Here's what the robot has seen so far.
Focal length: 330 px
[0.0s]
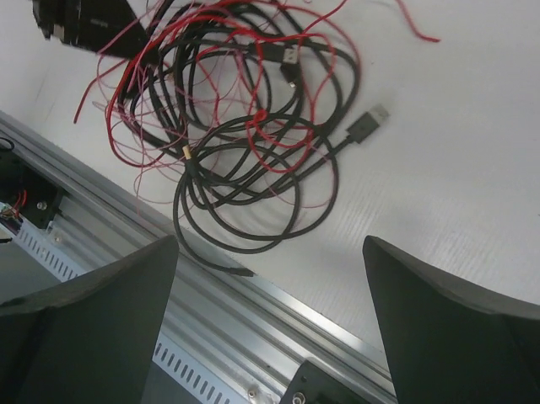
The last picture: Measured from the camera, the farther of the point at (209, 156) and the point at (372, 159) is the point at (209, 156).
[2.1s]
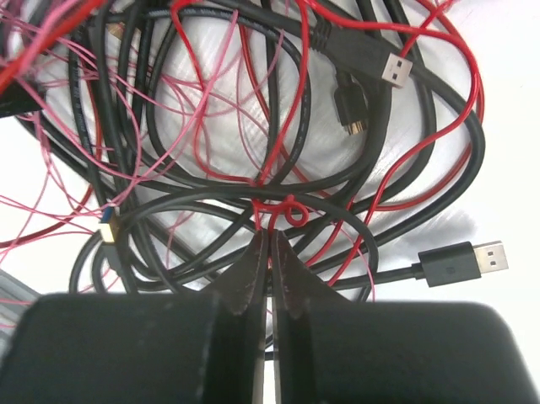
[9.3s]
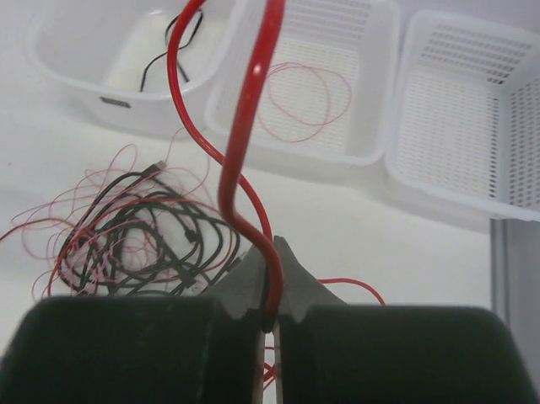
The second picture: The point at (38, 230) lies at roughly 22.4 cm from the camera.
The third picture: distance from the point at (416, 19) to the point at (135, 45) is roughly 52.2 cm
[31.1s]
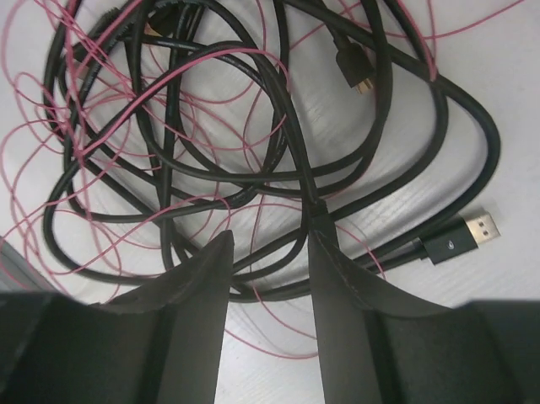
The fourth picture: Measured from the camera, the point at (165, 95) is 20.4 cm away.
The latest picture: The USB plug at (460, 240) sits 18.8 cm from the camera.
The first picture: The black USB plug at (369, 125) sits 32.4 cm from the camera.
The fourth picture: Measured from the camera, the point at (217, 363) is 11.6 cm away.
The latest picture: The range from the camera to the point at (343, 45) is 17.6 cm.
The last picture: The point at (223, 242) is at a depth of 13.0 cm.
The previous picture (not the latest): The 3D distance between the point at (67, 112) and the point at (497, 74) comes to 79.9 cm.
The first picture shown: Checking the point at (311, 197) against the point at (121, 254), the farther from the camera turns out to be the point at (121, 254).
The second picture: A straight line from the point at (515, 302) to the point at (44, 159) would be 30.8 cm long.
